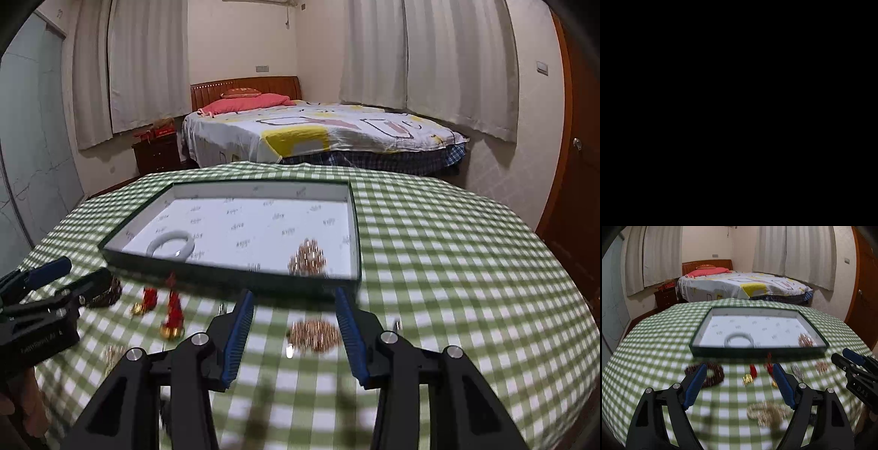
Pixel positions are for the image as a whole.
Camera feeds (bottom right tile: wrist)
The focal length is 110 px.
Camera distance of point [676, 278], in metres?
Roughly 1.714 metres from the viewpoint.
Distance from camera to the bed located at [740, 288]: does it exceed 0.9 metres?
no
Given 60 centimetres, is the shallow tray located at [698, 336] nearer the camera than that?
yes
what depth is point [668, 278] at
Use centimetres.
Around 160.6 centimetres.
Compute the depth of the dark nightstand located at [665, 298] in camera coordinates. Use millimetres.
I'd estimate 1595 millimetres.
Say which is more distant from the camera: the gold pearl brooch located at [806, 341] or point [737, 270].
The farther one is point [737, 270].
